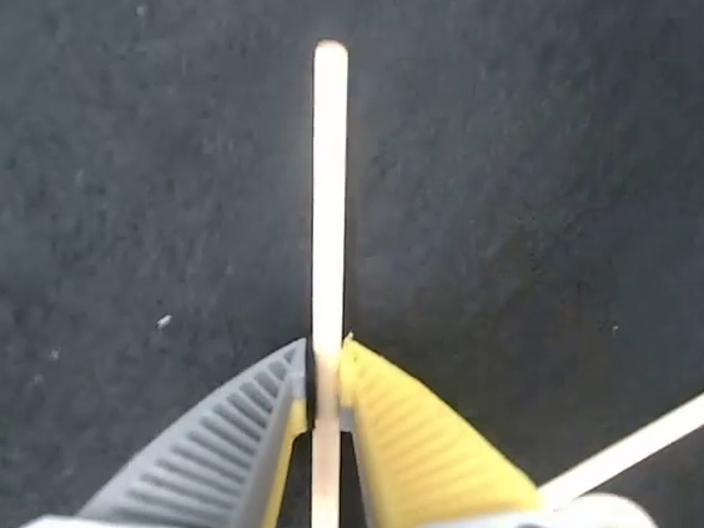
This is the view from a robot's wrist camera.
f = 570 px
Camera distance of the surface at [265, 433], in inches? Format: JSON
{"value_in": 4}
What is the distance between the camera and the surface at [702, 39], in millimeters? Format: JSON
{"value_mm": 113}
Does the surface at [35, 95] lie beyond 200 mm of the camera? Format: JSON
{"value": false}
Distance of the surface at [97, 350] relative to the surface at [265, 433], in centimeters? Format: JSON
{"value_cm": 4}
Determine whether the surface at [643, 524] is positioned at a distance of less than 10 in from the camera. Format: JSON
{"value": true}
